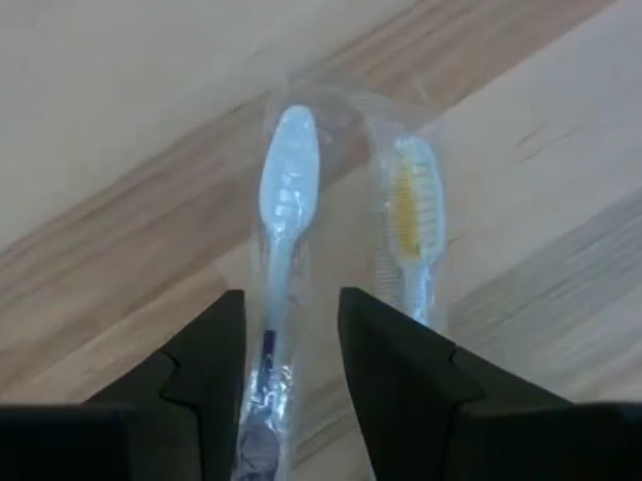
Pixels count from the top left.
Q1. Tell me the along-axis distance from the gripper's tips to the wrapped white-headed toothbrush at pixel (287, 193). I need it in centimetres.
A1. 2.3

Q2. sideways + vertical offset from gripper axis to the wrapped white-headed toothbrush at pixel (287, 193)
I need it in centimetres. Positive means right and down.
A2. -0.1, -2.1

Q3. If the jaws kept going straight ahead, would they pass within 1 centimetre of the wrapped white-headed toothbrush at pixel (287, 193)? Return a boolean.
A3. false

